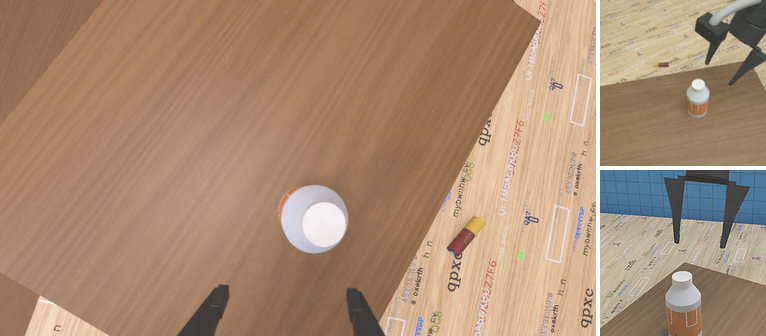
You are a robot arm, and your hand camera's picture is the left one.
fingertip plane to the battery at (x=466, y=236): 15.3 cm.
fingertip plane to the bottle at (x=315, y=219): 4.7 cm.
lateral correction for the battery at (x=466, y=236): Right.
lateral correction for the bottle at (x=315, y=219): Right.
